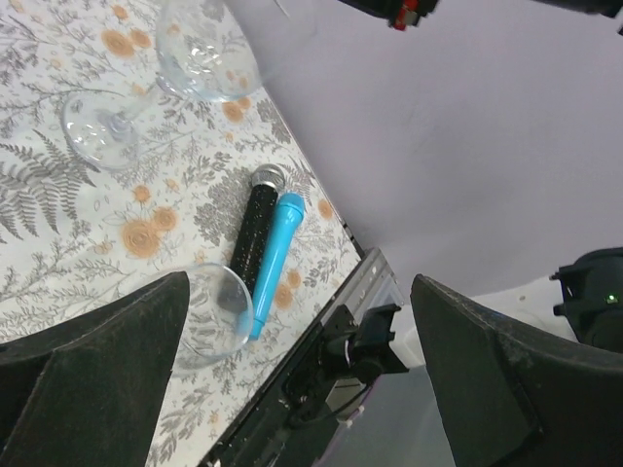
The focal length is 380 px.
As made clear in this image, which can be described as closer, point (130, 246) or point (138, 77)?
point (130, 246)

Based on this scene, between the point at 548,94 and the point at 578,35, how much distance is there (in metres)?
0.074

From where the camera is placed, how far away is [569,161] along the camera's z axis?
54.5 centimetres

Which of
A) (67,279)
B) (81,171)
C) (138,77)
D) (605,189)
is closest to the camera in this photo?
(67,279)

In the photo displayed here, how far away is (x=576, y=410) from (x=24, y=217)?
1.396 ft

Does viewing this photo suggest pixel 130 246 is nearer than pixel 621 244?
Yes

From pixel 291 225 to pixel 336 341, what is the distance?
18.2 cm

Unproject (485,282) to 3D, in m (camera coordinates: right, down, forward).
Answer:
(0.344, 0.087, 0.721)

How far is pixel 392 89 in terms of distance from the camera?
0.629 metres

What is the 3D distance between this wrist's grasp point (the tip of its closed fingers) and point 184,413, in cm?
33.3

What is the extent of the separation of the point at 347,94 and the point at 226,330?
449 millimetres

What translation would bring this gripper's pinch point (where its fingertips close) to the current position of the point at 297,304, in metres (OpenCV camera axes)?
(-0.009, 0.084, 0.434)

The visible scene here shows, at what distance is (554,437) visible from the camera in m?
0.067

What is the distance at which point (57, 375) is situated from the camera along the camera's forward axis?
7.1 cm

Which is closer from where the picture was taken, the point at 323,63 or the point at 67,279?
the point at 67,279

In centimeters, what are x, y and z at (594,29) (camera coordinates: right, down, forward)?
(35.7, -25.5, 46.5)

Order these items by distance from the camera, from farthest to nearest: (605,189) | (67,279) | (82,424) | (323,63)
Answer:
(323,63) → (605,189) → (67,279) → (82,424)

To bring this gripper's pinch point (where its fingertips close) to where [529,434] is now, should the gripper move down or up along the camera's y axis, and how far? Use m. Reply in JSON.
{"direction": "down", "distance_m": 0.021}

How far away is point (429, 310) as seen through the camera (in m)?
0.131

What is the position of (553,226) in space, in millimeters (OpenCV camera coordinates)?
(398, -17, 603)

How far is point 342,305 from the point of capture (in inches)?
25.72

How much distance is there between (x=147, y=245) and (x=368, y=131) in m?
0.431

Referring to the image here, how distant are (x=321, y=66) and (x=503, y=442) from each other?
679mm

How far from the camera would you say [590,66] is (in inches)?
19.03

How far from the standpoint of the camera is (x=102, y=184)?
418 millimetres

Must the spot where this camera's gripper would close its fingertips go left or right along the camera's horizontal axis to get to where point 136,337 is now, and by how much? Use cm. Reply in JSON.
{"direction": "left", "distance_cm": 4.4}

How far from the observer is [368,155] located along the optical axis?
0.704 metres
